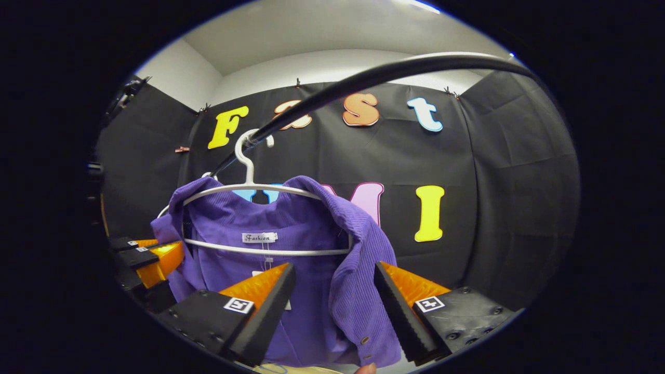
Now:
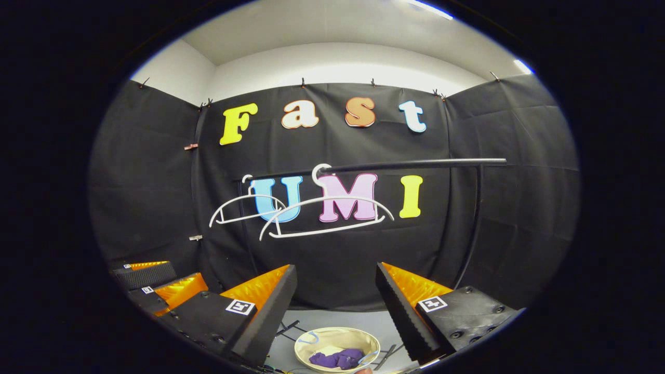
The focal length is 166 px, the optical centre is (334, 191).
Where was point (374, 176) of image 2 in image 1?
[380, 186]
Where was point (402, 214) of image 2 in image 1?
[418, 236]
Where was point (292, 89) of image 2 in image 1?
[286, 90]
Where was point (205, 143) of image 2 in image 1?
[196, 147]
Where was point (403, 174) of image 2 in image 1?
[418, 184]
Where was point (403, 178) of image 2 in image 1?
[419, 190]
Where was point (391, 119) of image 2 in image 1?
[399, 116]
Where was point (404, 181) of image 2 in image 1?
[420, 193]
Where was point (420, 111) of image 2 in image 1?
[432, 108]
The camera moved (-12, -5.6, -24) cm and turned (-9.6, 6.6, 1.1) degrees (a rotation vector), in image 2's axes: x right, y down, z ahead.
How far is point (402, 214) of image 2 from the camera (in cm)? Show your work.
Same point in image 1: (418, 236)
Lens distortion: too large to triangulate
Estimated depth: about 100.5 cm
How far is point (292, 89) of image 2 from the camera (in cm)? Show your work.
Same point in image 1: (286, 90)
Lens distortion: too large to triangulate
Estimated depth: about 91.6 cm
